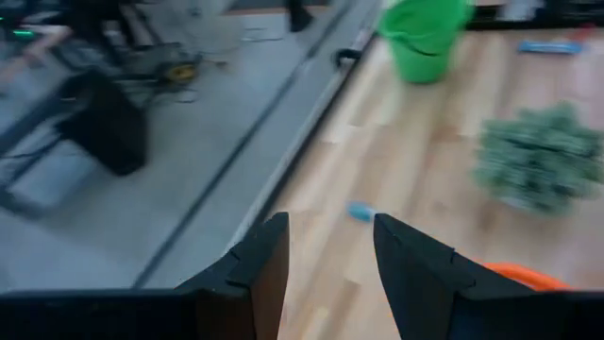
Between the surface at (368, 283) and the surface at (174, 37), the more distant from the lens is the surface at (174, 37).
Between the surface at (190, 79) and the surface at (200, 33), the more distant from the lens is the surface at (200, 33).
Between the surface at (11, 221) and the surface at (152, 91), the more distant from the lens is the surface at (152, 91).
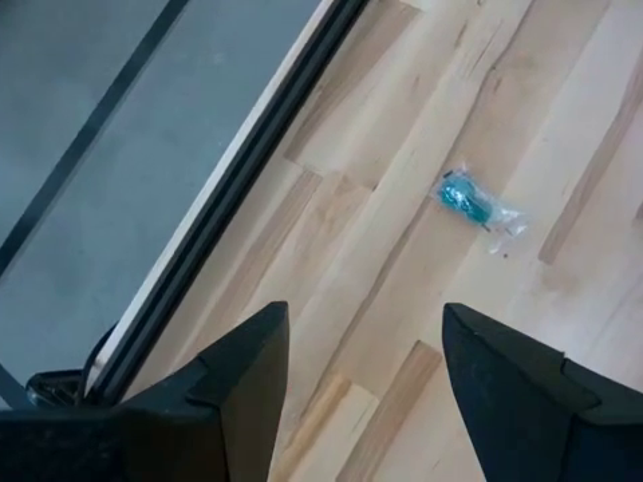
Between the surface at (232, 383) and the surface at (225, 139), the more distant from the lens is the surface at (225, 139).
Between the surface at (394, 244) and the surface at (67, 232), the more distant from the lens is the surface at (67, 232).
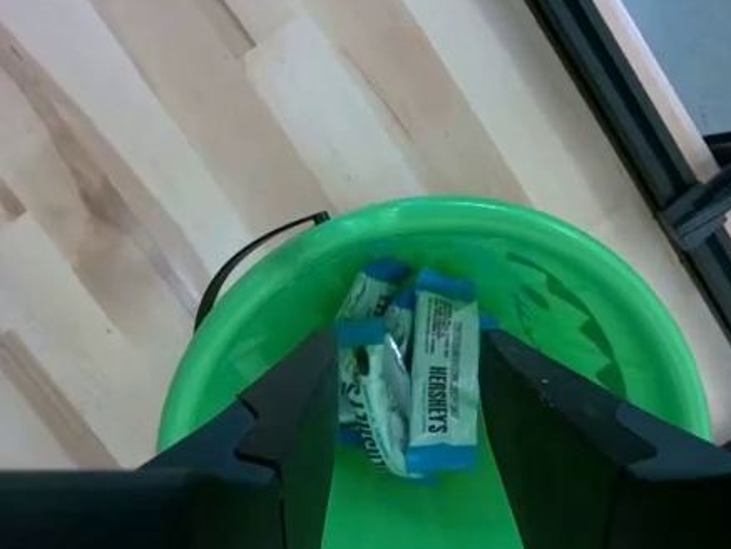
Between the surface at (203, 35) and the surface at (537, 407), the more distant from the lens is the surface at (203, 35).
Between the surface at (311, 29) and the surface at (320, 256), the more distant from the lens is the surface at (311, 29).
